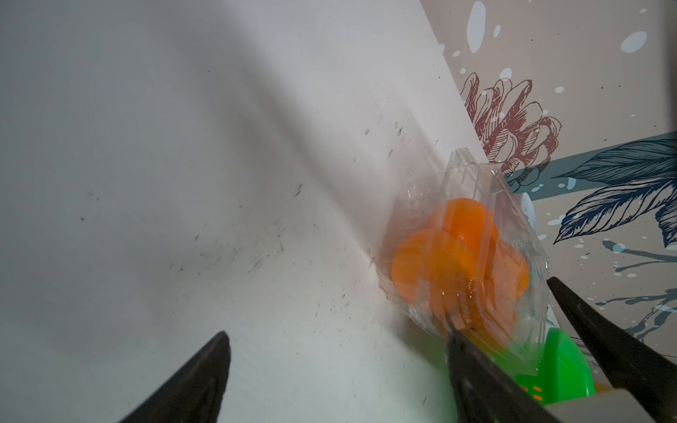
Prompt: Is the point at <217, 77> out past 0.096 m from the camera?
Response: yes

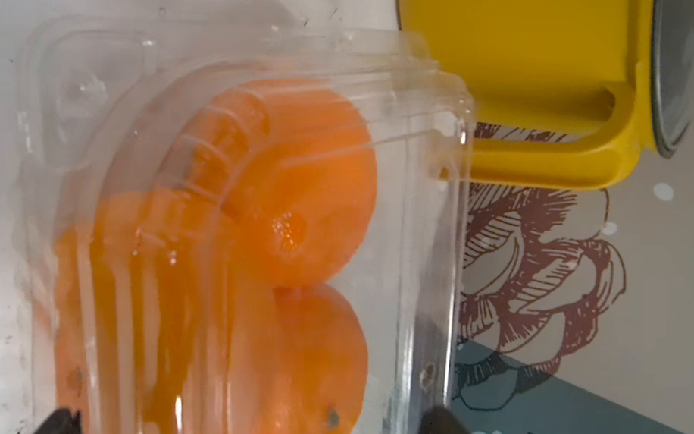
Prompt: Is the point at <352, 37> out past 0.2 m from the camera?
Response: yes

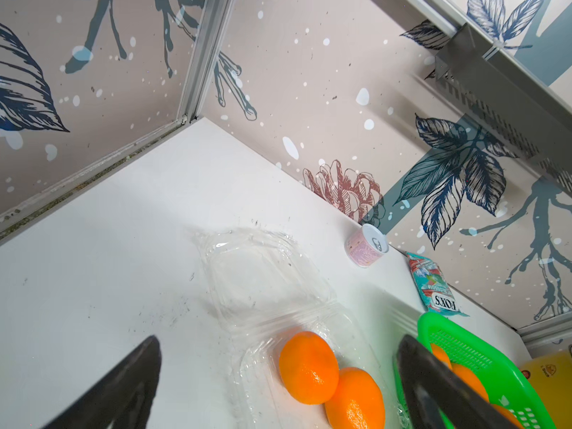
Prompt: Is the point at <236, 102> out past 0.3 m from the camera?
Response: yes

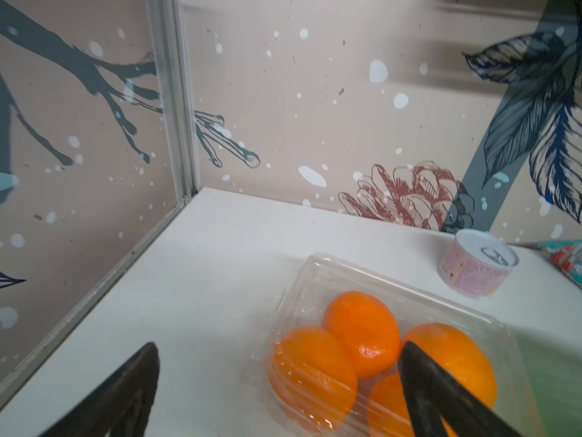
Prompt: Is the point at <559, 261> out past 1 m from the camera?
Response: no

